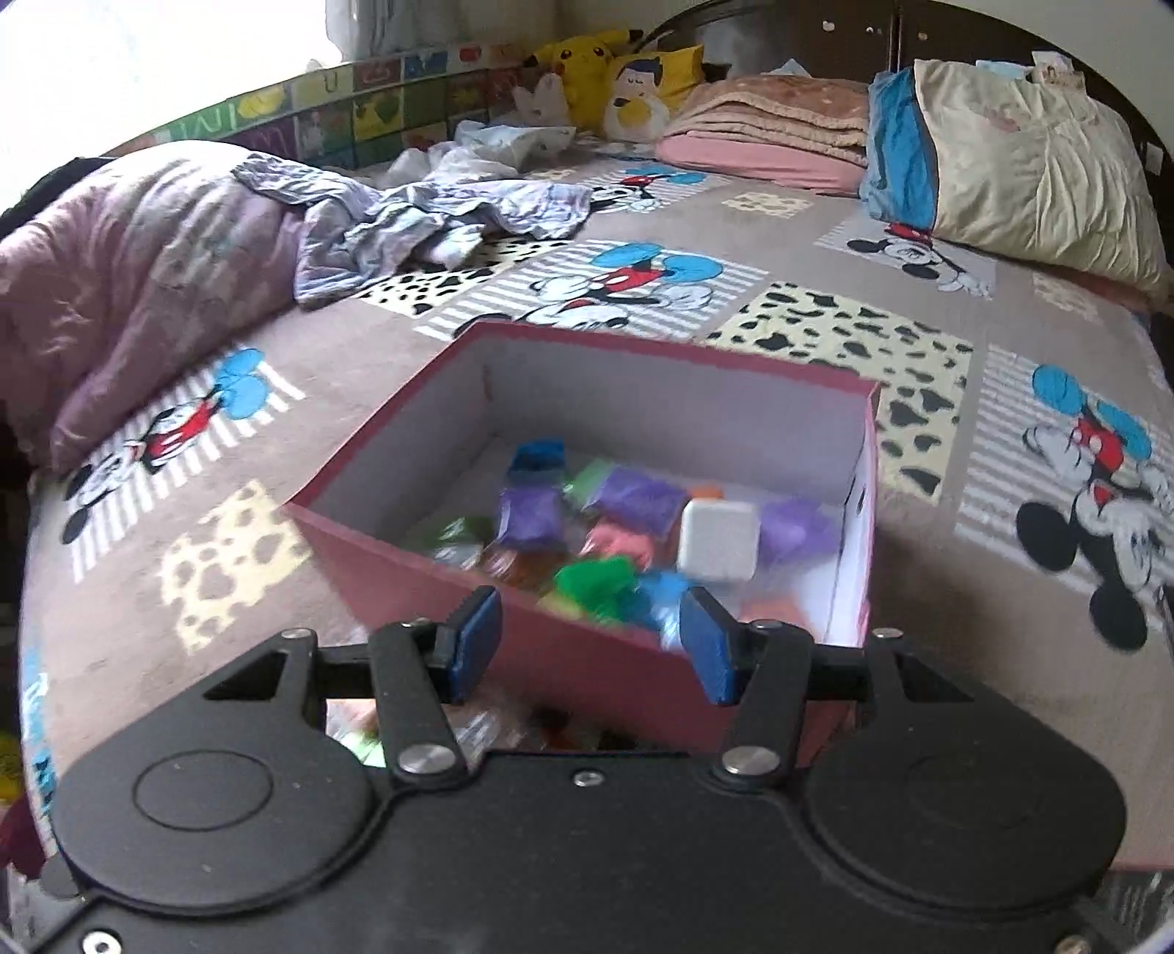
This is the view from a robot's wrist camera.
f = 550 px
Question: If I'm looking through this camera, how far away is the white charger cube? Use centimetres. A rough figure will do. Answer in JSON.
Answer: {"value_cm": 31}

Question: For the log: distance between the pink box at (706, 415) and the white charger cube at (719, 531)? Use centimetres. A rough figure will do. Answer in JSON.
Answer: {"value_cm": 9}

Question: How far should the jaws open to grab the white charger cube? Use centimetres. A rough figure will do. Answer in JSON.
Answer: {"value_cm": 5}

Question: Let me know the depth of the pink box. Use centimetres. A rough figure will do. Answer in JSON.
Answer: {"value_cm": 36}

